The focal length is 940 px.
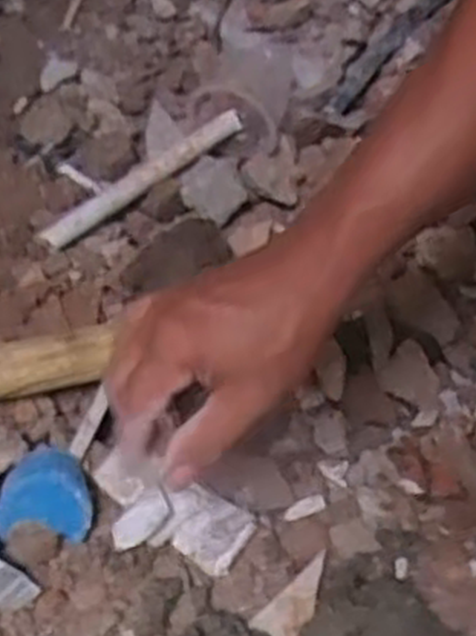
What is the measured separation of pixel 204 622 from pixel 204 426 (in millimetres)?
122

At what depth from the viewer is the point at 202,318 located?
41.7 centimetres

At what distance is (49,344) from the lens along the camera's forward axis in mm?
556

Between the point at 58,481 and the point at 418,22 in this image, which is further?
the point at 418,22

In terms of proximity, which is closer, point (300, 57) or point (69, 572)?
point (69, 572)

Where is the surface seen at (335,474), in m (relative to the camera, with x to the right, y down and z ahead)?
(0.058, 0.093, 0.552)

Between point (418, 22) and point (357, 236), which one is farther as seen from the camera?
point (418, 22)

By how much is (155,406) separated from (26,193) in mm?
311

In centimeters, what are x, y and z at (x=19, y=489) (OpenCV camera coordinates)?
(-12.0, 9.4, 50.9)

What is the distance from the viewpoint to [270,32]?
2.636 feet

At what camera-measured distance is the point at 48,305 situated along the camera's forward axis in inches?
24.46

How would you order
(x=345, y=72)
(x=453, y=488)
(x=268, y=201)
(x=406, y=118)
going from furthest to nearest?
1. (x=345, y=72)
2. (x=268, y=201)
3. (x=453, y=488)
4. (x=406, y=118)

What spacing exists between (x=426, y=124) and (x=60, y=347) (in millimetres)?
255

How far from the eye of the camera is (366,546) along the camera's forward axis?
20.61 inches

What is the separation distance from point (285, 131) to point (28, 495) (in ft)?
1.190

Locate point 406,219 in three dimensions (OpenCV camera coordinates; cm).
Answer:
(7.5, -4.3, 42.4)

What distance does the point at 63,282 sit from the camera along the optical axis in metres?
0.639

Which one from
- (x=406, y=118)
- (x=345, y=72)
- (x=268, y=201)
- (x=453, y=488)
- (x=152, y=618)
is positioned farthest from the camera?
(x=345, y=72)

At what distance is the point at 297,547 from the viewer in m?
0.518

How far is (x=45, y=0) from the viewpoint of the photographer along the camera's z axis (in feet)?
2.671

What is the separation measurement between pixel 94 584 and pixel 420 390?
0.246m

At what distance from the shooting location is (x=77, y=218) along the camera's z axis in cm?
66.6

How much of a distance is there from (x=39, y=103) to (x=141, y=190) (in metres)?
0.117
